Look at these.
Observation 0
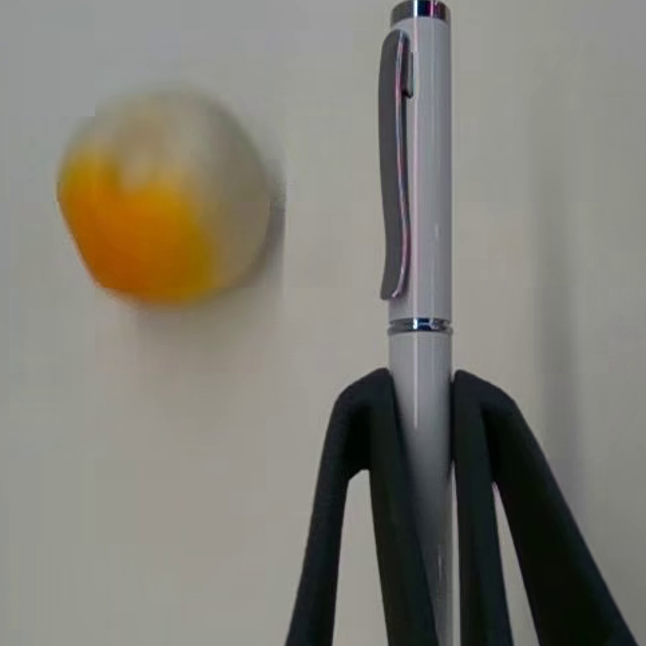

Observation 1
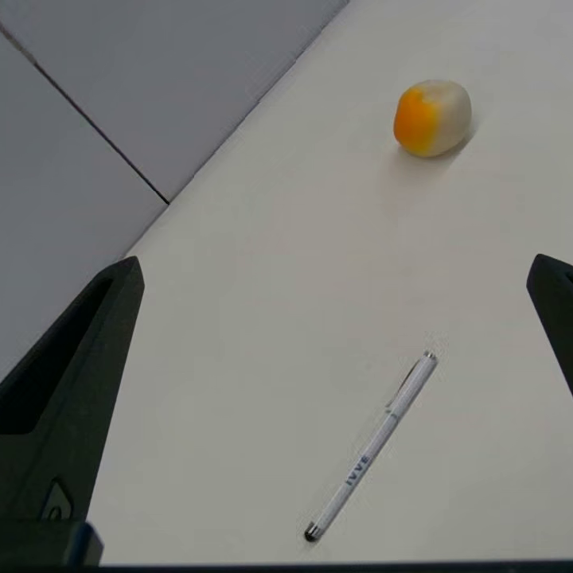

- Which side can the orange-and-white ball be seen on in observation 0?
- left
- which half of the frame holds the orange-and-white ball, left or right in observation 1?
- right
